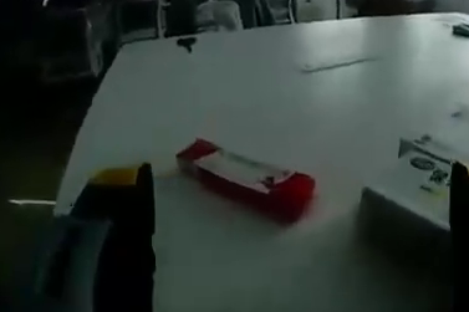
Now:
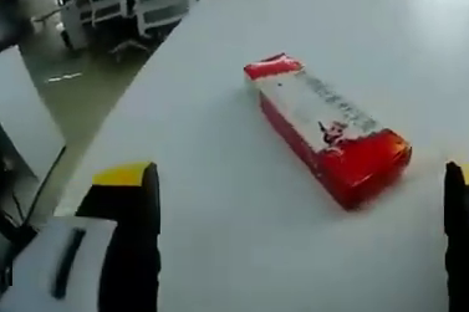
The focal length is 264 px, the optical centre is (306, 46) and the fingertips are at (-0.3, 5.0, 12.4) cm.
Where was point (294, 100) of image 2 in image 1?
[229, 168]
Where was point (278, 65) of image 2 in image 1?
[202, 149]
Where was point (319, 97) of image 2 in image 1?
[243, 164]
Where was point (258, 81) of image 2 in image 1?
[194, 162]
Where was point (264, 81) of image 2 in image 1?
[199, 161]
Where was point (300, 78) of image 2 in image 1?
[224, 155]
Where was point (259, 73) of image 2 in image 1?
[193, 157]
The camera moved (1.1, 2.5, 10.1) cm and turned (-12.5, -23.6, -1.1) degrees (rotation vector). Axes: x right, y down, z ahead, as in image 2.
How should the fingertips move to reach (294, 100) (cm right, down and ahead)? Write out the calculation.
Same point in image 1: (229, 168)
Lens distortion: too large to triangulate
Depth by eye ~ 16.9 cm
Right of the camera = (x - centre x) * depth / focal length = (294 - 306) * 16.9 / 264 = -0.8 cm
Down from the camera = (y - centre y) * depth / focal length = (100 - 46) * 16.9 / 264 = 3.5 cm
From the fingertips = (right, down, depth) - fingertips = (-0.8, 3.5, 16.9) - (-0.3, 5.0, 12.4) = (-0.5, -1.5, 4.5) cm
Is that point where the fingertips would close? no
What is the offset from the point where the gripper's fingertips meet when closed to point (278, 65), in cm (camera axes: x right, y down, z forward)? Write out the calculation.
Same point in image 1: (202, 149)
Lens distortion: too large to triangulate
Depth by eye ~ 21.1 cm
Right of the camera = (x - centre x) * depth / focal length = (278 - 306) * 21.1 / 264 = -2.2 cm
Down from the camera = (y - centre y) * depth / focal length = (65 - 46) * 21.1 / 264 = 1.5 cm
From the fingertips = (right, down, depth) - fingertips = (-2.2, 1.5, 21.1) - (-0.3, 5.0, 12.4) = (-1.9, -3.5, 8.7) cm
Is that point where the fingertips would close? no
